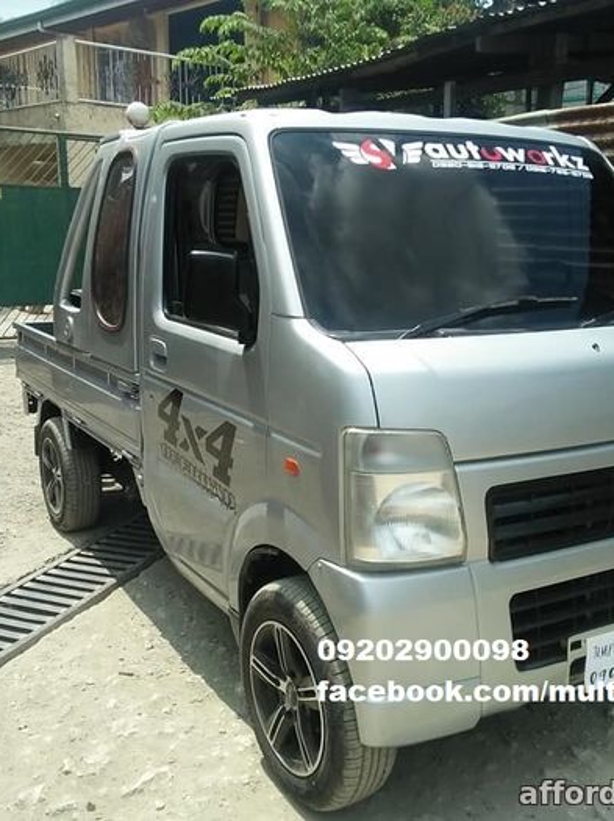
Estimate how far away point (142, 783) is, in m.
2.887
